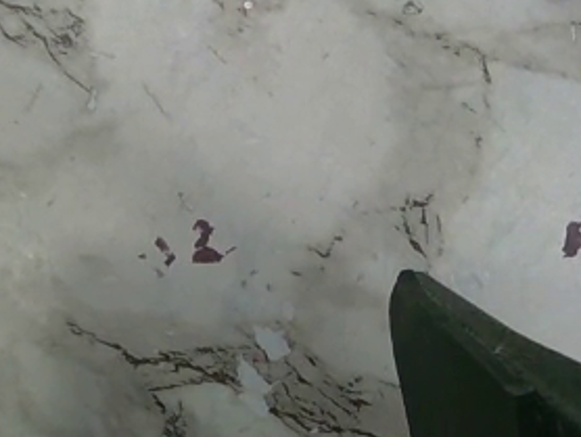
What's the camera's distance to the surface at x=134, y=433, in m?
Around 0.182m.
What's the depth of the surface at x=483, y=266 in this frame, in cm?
Around 17.9cm.
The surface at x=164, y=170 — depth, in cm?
Around 18.1cm.
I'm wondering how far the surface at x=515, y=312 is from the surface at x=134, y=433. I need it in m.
Around 0.087m.
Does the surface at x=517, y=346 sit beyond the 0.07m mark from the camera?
Yes.
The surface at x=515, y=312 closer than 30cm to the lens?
Yes.
